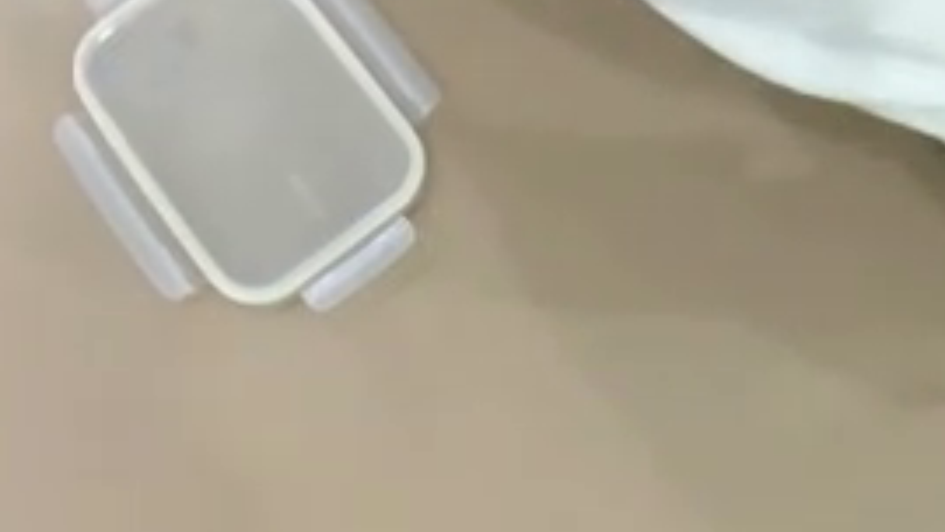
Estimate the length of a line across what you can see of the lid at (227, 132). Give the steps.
Actual span ≈ 12.9 cm
Edges: (143, 197), (344, 44)
Span in pixels = sqrt((344 - 143)^2 + (197 - 44)^2) = 253 px
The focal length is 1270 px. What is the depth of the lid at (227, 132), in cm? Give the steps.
Depth = focal length * actual span / span in pixels = 1270 * 12.9 / 253 = 64.8 cm
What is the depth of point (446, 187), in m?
0.641
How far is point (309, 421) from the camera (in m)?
0.586
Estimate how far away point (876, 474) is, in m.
0.646
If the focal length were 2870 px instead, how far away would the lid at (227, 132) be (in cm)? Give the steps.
Depth = focal length * actual span / span in pixels = 2870 * 12.9 / 253 = 146.3 cm
